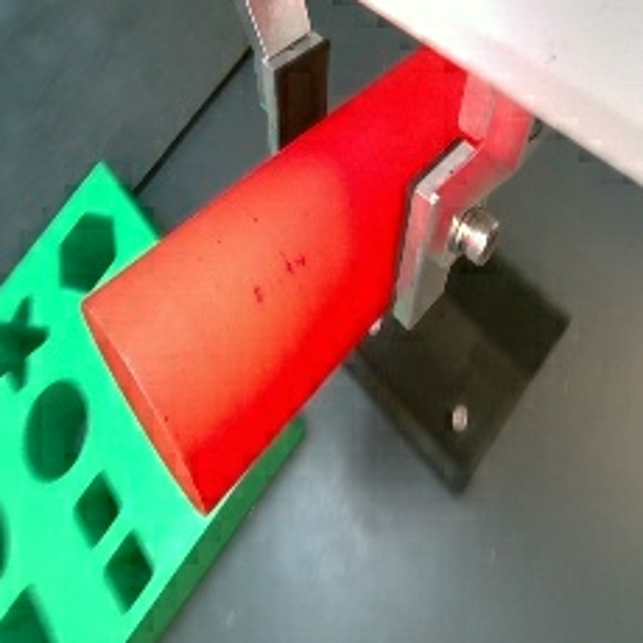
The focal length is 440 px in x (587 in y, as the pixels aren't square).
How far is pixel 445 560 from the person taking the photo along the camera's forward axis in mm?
278

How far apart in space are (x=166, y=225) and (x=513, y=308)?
287 mm

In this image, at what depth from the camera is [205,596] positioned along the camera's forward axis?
305mm

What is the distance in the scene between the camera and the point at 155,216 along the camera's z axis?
0.392 meters

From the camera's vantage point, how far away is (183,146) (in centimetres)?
40.4

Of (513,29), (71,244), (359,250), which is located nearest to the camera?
(513,29)

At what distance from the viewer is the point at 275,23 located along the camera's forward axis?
0.139 m

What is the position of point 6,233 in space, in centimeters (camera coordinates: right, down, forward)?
(-26.4, -5.6, 36.6)

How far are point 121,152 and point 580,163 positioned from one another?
1.225 ft

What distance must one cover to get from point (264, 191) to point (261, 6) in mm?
47

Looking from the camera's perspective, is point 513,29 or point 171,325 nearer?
point 513,29

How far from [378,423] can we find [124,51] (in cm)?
31.2

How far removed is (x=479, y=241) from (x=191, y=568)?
25.1 centimetres

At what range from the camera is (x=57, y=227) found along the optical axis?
349 mm

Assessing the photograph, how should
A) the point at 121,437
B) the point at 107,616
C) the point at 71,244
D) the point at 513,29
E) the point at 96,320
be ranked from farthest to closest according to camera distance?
the point at 71,244 > the point at 121,437 > the point at 107,616 > the point at 96,320 > the point at 513,29

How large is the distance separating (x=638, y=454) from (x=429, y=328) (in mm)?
140

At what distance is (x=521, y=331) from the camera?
281 millimetres

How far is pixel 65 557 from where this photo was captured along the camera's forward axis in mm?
281

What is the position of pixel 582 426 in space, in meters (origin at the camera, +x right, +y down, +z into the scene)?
(0.168, 0.051, 0.278)

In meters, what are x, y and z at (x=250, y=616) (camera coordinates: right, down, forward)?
(-0.048, 0.150, 0.296)

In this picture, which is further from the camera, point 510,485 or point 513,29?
point 510,485

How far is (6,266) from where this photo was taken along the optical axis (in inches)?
14.63

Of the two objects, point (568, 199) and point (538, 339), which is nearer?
point (538, 339)
